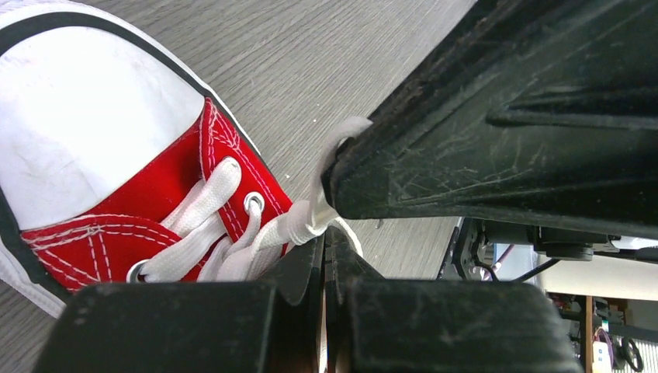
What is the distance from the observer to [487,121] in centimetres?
5.9

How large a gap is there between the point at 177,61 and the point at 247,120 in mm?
67

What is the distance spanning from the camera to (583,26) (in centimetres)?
4.8

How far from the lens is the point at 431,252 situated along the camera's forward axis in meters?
0.35

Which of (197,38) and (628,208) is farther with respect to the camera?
(197,38)

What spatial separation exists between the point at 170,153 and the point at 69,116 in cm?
2.7

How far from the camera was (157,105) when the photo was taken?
0.10 metres

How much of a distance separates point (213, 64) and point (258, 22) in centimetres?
4.3

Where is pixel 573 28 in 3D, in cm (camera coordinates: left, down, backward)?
(-3.6, -2.3, -4.8)

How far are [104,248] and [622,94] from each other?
4.69 inches

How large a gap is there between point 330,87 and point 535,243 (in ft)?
1.08

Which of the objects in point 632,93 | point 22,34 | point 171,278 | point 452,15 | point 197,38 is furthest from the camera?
point 452,15

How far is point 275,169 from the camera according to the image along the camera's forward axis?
0.19 metres

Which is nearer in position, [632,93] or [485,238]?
[632,93]

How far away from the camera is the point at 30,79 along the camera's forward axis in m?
0.08

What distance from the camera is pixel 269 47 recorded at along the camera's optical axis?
0.634 feet

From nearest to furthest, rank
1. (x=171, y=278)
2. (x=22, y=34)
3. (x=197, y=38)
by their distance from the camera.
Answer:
(x=22, y=34) → (x=171, y=278) → (x=197, y=38)

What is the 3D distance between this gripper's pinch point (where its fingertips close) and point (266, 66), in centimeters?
10.2

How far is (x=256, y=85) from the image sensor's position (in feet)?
0.61

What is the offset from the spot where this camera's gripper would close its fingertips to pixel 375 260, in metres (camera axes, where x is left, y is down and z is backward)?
(-0.041, 0.040, -0.119)

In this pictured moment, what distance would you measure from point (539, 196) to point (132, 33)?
0.380 feet

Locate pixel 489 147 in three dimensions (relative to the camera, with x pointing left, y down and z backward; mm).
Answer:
(-31, -8, -64)

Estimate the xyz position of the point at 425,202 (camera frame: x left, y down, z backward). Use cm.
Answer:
(-2.1, 0.3, -7.3)

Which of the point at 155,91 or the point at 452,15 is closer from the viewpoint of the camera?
the point at 155,91

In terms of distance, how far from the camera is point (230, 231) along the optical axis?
0.395 ft

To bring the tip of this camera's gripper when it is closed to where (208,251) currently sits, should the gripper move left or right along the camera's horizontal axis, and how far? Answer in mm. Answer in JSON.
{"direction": "left", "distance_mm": 37}

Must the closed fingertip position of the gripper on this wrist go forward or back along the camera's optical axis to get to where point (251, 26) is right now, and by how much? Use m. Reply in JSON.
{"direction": "forward", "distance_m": 0.035}
